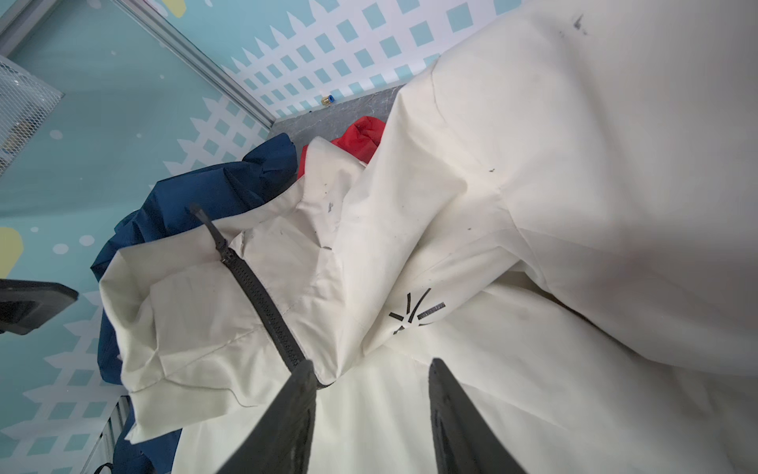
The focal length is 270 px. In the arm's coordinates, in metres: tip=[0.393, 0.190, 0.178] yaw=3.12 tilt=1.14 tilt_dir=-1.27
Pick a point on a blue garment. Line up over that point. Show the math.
Blue garment: pixel (230, 188)
Where the gripper would land: (471, 397)
Offset right in the image: about -0.313 m
Offset up in the image: about 0.271 m
Image right, in the arm's axes = (cos(yaw), sin(yaw)) = (cos(3.12), sin(3.12)) = (-1.000, 0.022)
Image up, in the arm's axes = (-sin(yaw), cos(yaw)) = (-0.022, -1.000)
Move = offset right * image right + offset up * image up = -0.313 * (-1.000, 0.022) + 0.271 * (-0.022, -1.000) = (0.307, -0.278) m
Target = tip + move = (0.393, 0.190) + (0.307, -0.278) = (0.700, -0.088) m
Distance to move = sqrt(0.307^2 + (-0.278)^2) = 0.414 m
Already lined up (within 0.02 m)? 0.414 >= 0.02, so no
